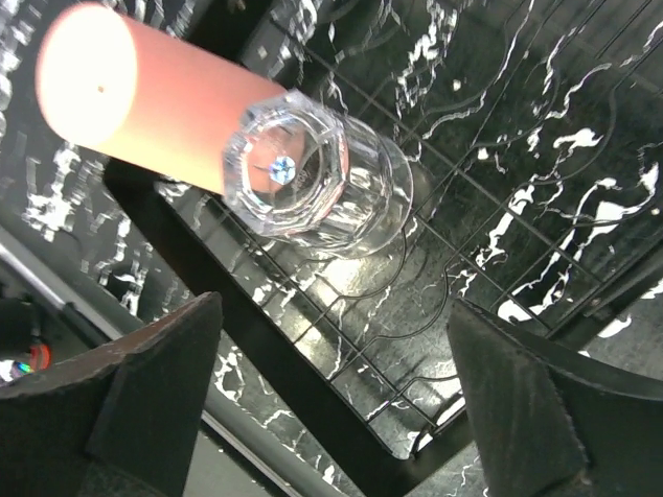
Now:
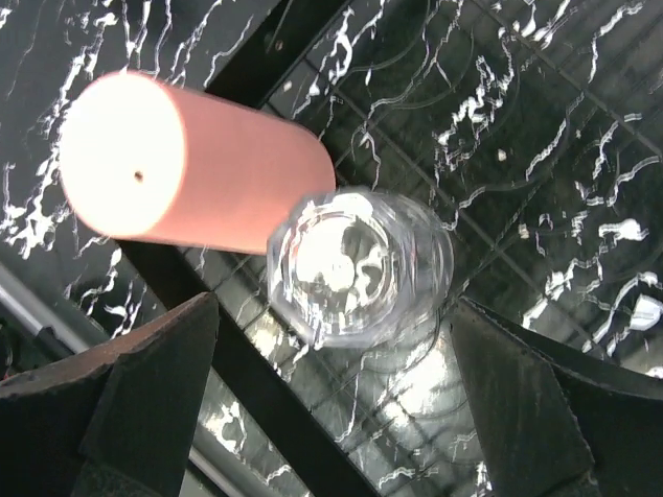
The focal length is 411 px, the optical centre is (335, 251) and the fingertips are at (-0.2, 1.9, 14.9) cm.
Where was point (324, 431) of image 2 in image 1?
[316, 370]
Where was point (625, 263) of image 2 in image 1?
[583, 169]
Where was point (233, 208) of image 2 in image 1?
[192, 126]
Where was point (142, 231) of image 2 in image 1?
[107, 138]
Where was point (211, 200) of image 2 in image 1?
[168, 116]
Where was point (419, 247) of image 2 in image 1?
[353, 143]
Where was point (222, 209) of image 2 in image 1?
[180, 127]
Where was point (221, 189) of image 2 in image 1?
[176, 106]
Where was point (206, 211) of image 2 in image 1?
[164, 126]
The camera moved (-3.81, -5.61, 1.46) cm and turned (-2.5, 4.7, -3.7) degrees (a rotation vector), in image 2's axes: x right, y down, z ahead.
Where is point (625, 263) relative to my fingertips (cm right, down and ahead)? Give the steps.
In image 1: (583, 169)
Lens distortion: small
Without the rotation = (583, 169) rotated by (2.5, -4.7, 3.7) degrees = (546, 169)
Shift in y = 169 - 263 = -94 px
Pixels from centre = 169 - 251 = -82 px
Depth = (focal length * move down - pixels from centre * move ahead) / shift = (411 * (-5.61) - (-82) * 1.46) / (-94) = (-2305.71 - (-119.72)) / (-94) = -2185.99 / (-94) = 23.3 cm
Right of the camera: about 16.7 cm
Down from the camera: about 0.7 cm
Offset = (right, down, depth) - fingertips = (16.7, 0.7, 23.3) - (-0.2, 1.9, 14.9) = (16.9, -1.2, 8.4) cm
Between the fingers? no
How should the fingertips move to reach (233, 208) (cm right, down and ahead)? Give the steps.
In image 1: (192, 126)
Lens distortion: small
Without the rotation = (192, 126) rotated by (2.5, -4.7, 3.7) degrees = (160, 91)
Shift in y = 91 - 208 = -117 px
Pixels from centre = 91 - 251 = -160 px
Depth = (focal length * move down - pixels from centre * move ahead) / shift = (411 * (-5.61) - (-160) * 1.46) / (-117) = (-2305.71 - (-233.6)) / (-117) = -2072.11 / (-117) = 17.7 cm
Right of the camera = (x - centre x) * depth / focal length = (233 - 335) * 17.7 / 411 = -4.4 cm
Down from the camera = (y - centre y) * depth / focal length = (208 - 251) * 17.7 / 411 = -1.9 cm
Offset = (right, down, depth) - fingertips = (-4.4, -1.9, 17.7) - (-0.2, 1.9, 14.9) = (-4.2, -3.8, 2.8) cm
Between the fingers? no
